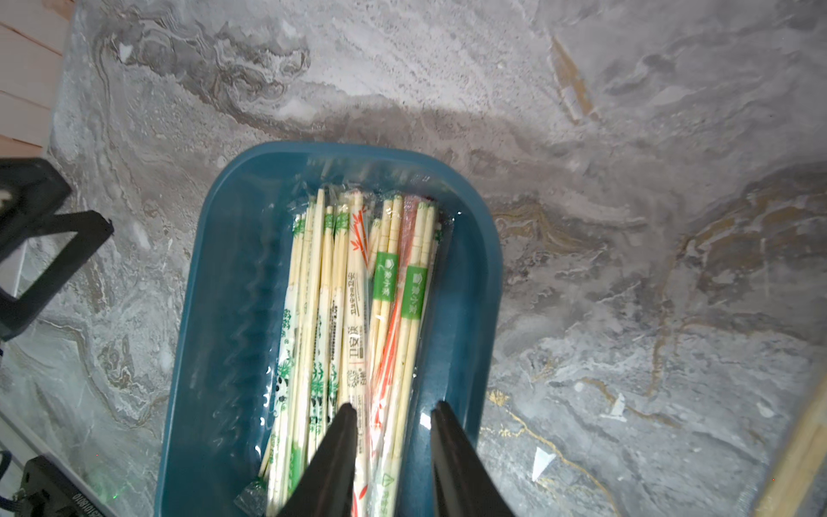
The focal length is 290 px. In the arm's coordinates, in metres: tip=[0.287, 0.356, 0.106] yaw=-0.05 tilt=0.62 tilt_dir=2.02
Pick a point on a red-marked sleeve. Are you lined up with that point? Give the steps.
Red-marked sleeve: pixel (388, 345)
Spot straight below the gripper: (445, 353)
Offset right in the image ≈ -0.031 m
Offset up in the image ≈ 0.006 m
Image right, in the arm's axes = (cos(yaw), sin(yaw)) = (cos(-0.05), sin(-0.05)) = (0.999, -0.050)
Image up, in the arm's axes = (-sin(yaw), cos(yaw)) = (0.050, 0.999)
Move = offset right * image right + offset up * image up = -0.031 * (0.999, -0.050) + 0.006 * (0.050, 0.999) = (-0.031, 0.008) m
Goal = tip + move = (0.287, 0.356) + (-0.031, 0.008) = (0.256, 0.364) m
Distance to move = sqrt((-0.031)^2 + 0.008^2) = 0.032 m
Lined up (within 0.02 m)? 0.032 >= 0.02, so no
